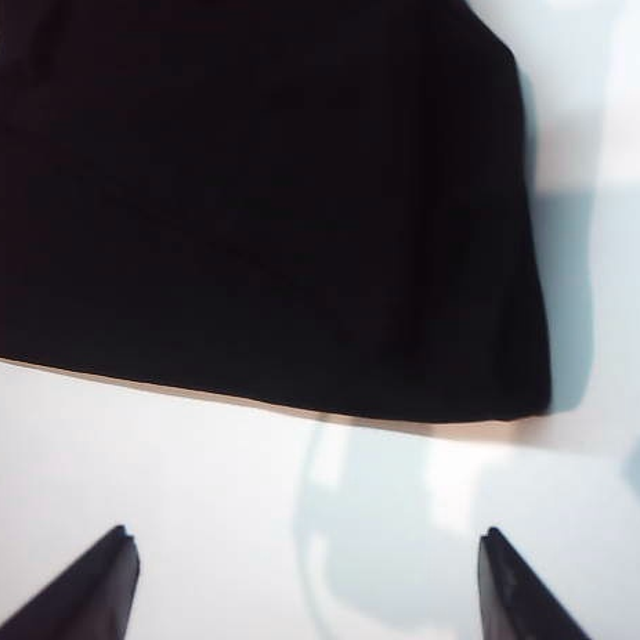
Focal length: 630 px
What about the dark fabric at (238, 187), within 0.1 m of the jaw tips?
[1] No [2] Yes
=> [1]
